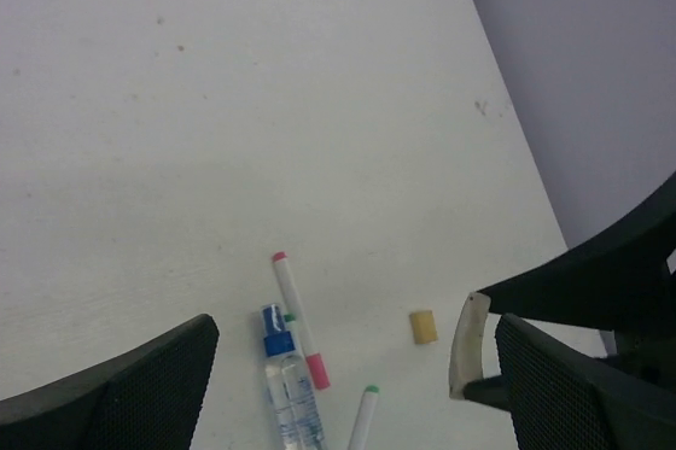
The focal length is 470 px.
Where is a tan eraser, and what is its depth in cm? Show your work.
Position in the image: (423, 323)
Edge pixels: (420, 312), (427, 342)
Size in the image = √((427 − 420)² + (342 − 312)²) = 31 px
Real size ≈ 3.2 cm
Distance = focal length × real size ÷ size in the image = 470 × 3.2 ÷ 31 = 48.5 cm
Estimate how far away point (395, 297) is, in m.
0.484
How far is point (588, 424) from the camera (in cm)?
9.3
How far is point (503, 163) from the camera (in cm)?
68.9
